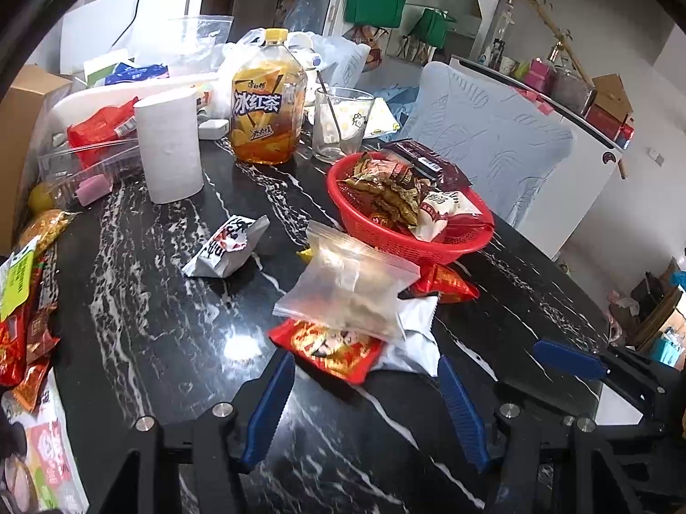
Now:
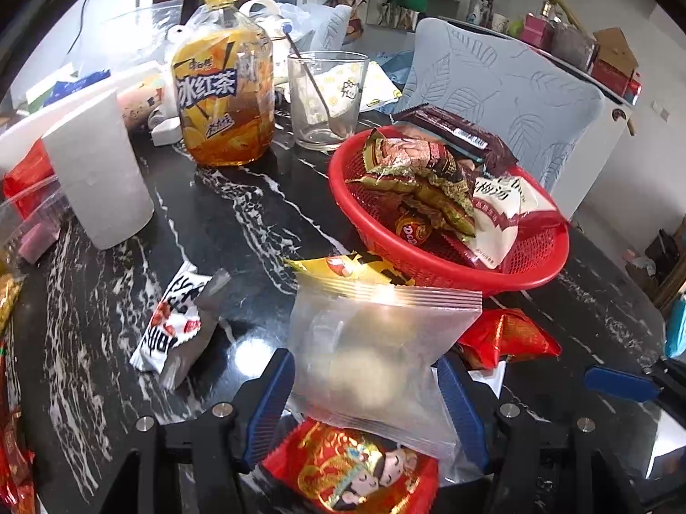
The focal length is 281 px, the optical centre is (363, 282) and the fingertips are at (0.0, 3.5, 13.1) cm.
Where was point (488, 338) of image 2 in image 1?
[424, 277]
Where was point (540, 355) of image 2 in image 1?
[463, 296]
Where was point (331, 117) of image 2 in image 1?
[342, 139]
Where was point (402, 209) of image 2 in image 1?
[373, 205]
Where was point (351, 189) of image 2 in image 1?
[340, 186]
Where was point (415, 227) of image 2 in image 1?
[380, 219]
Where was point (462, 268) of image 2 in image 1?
[406, 237]
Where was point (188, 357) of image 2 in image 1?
[233, 263]
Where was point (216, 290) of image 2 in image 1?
[260, 227]
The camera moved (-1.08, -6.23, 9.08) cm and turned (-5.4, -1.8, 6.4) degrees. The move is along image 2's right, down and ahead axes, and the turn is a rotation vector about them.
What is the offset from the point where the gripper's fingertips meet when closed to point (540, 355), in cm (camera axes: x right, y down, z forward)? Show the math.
Match in image 1: (463, 296)
Lens distortion: too large to triangulate
Depth by eye ≈ 13.6 cm
Right of the camera ≈ 10.3 cm
Down from the camera ≈ 4.2 cm
From the fingertips = (right, down, depth) − fingertips = (10.3, 4.2, 13.6) − (0.0, 3.5, 13.1) = (10.3, 0.7, 0.5) cm
If I closed now, would that point be between the fingertips? no
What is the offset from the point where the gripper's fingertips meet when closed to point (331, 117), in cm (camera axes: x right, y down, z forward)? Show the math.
Match in image 1: (342, 139)
Lens distortion: too large to triangulate
Depth by eye ≈ 25.2 cm
Right of the camera ≈ -3.3 cm
Down from the camera ≈ -17.1 cm
From the fingertips = (right, down, depth) − fingertips = (-3.3, -17.1, 25.2) − (0.0, 3.5, 13.1) = (-3.3, -20.6, 12.1) cm
If I closed now, would that point be between the fingertips? no
